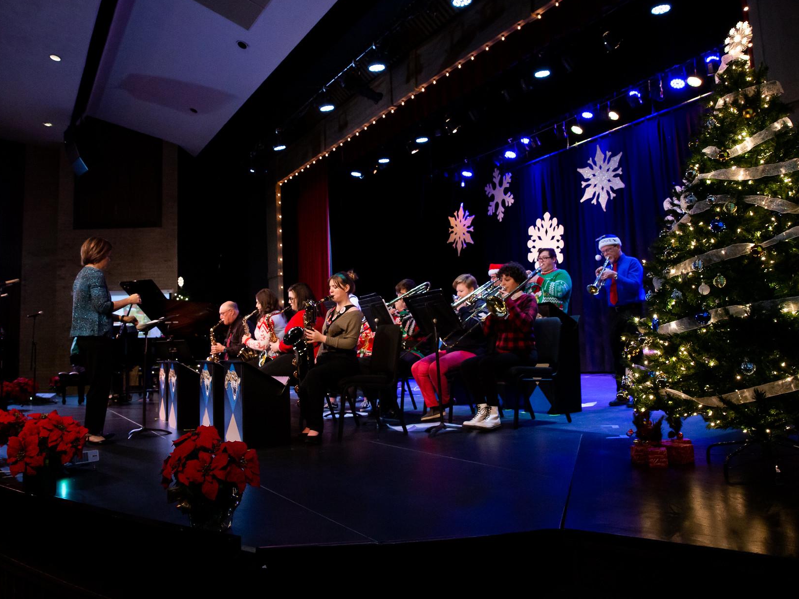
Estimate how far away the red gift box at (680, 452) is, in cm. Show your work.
Edges: (666, 452), (694, 452)
Actual size ~ 14.8 cm
Size in the image = 694 - 666 = 28 px
Focal length ~ 600 px
Depth = focal length * actual size / size in the image = 600 * 14.8 / 28 = 317.1 cm
